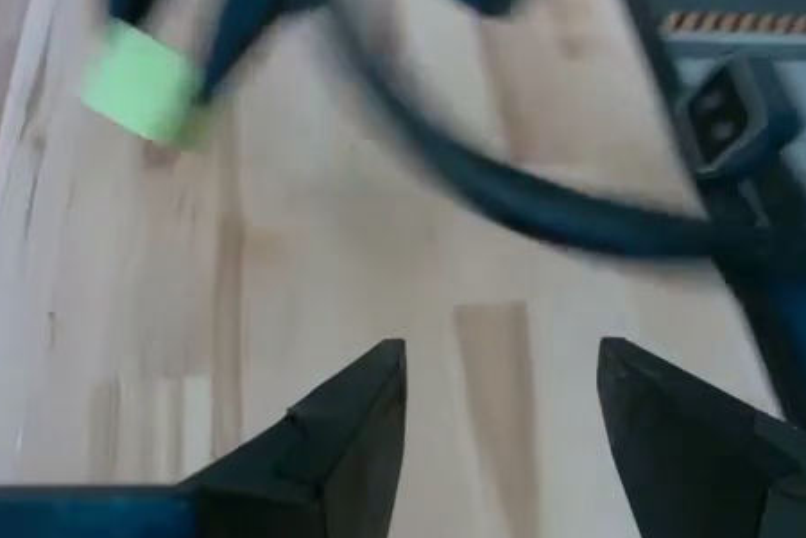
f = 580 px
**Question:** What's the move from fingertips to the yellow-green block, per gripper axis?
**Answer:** left by 4.1 in; up by 2.0 in; forward by 3.4 in

